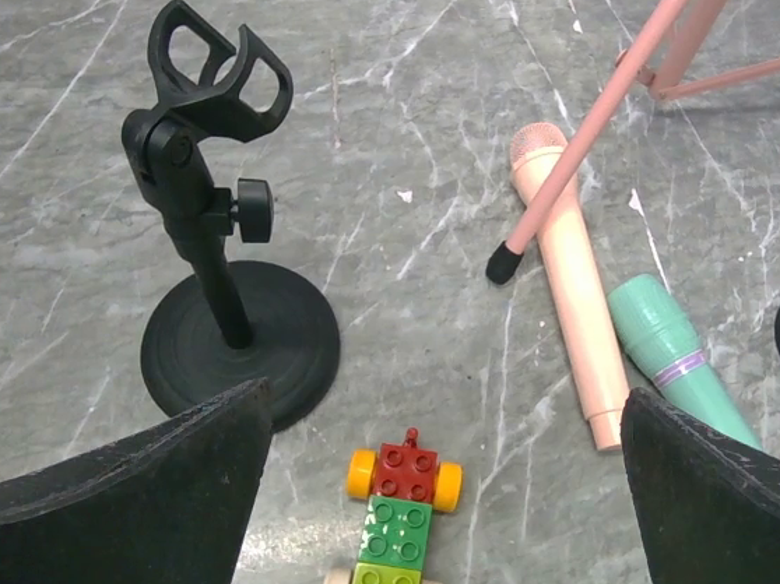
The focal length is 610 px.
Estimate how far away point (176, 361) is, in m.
0.345
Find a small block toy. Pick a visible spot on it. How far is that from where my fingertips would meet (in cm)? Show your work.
Where the fingertips would meet: pixel (444, 397), depth ≈ 14.9 cm
Small block toy: pixel (394, 524), depth ≈ 29.9 cm
Forward = object depth - fingertip depth = 29.9 - 14.9 = 15.0 cm
Right of the fingertips ≈ -3.1 cm
Down from the fingertips ≈ 8.1 cm
Distance = sqrt(forward^2 + right^2 + down^2) = sqrt(15.0^2 + (-3.1)^2 + 8.1^2) = 17.3 cm
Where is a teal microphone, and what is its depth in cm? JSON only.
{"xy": [654, 330], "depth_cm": 37.8}
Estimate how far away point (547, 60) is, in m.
0.522
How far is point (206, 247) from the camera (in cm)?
26.0
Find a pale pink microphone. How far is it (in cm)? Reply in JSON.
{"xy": [538, 141], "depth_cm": 42.0}
